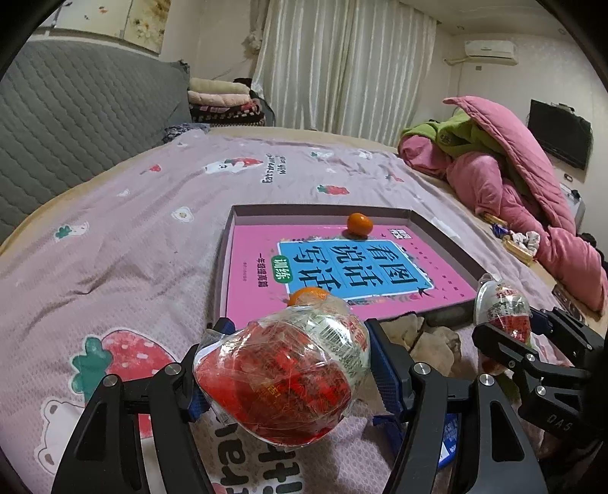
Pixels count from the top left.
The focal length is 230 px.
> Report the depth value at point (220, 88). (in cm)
137.7 centimetres
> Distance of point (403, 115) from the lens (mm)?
2395 millimetres
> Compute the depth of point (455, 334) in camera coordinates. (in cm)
16.4 centimetres
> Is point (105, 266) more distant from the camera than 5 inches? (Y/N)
Y
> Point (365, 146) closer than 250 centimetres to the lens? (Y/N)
Y
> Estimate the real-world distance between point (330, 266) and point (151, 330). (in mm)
194 millimetres
